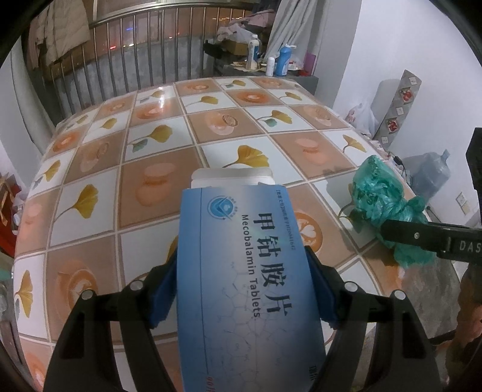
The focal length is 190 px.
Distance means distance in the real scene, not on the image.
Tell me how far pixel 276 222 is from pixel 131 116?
31.1cm

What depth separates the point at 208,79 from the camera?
0.39 metres

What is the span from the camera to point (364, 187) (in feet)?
0.45

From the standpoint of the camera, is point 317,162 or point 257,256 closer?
point 257,256

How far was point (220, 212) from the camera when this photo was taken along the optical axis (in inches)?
3.93

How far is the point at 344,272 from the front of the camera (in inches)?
5.21

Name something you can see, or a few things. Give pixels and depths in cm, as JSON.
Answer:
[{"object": "bench", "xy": [150, 187], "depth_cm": 16.8}, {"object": "blue tablet box", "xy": [247, 271], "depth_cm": 8.2}]

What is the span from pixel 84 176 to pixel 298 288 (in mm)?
251

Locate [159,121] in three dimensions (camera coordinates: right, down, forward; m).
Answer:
(-0.126, -0.126, 0.247)

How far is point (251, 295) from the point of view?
2.97 inches

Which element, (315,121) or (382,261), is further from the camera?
(315,121)

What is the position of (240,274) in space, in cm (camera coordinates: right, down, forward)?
(0.0, 3.3, 8.1)

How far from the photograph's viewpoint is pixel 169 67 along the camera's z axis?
1.52 m

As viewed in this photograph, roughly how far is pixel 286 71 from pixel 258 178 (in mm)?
937

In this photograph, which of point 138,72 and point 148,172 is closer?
point 148,172

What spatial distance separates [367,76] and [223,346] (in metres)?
1.63

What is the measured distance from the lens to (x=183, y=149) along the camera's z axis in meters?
0.21

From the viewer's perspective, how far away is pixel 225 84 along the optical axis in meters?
0.37
